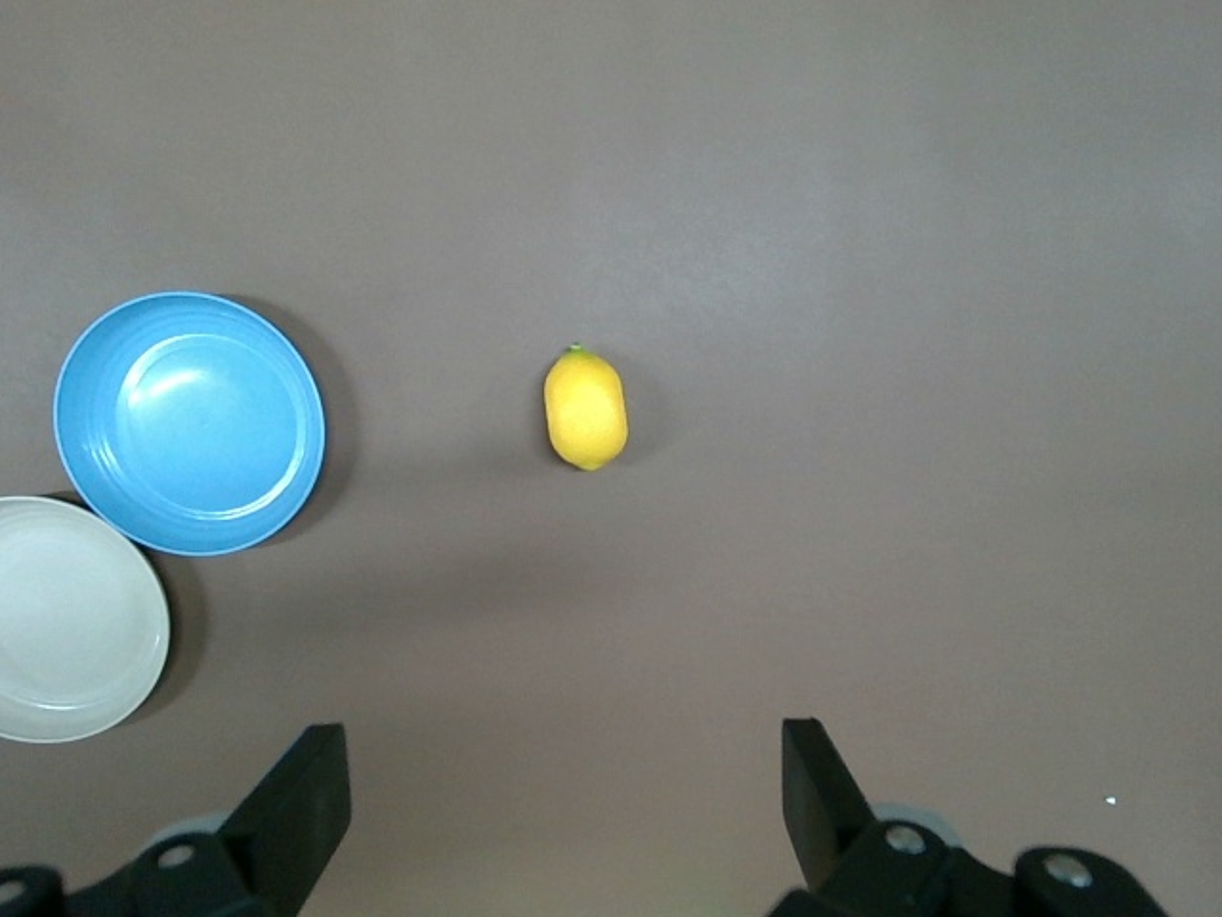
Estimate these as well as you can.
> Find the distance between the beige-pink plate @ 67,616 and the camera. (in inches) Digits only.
23.0
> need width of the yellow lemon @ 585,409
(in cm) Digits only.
5.9
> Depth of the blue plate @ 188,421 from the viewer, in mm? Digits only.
566
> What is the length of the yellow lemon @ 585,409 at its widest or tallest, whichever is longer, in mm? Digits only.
93
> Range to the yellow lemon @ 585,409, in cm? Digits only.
52.1
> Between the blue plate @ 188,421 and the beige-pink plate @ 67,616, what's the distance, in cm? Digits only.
18.9
